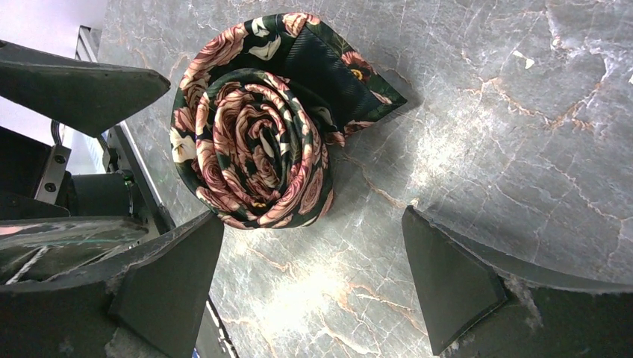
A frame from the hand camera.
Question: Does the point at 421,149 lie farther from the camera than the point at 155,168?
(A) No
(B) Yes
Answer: (A) No

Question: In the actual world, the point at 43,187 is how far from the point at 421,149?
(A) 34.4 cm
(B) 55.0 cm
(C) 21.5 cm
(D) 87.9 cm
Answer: (C) 21.5 cm

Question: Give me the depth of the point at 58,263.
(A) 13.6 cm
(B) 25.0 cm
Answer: (A) 13.6 cm

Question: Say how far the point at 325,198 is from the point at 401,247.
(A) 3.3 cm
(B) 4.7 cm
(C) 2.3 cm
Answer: (B) 4.7 cm

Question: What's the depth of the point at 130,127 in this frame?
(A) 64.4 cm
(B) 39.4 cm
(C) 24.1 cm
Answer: (B) 39.4 cm

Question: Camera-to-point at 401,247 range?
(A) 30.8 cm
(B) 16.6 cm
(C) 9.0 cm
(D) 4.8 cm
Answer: (B) 16.6 cm

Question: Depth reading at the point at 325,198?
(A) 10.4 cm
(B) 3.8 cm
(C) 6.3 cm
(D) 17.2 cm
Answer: (D) 17.2 cm

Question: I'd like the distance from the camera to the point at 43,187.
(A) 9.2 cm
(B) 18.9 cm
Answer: (B) 18.9 cm

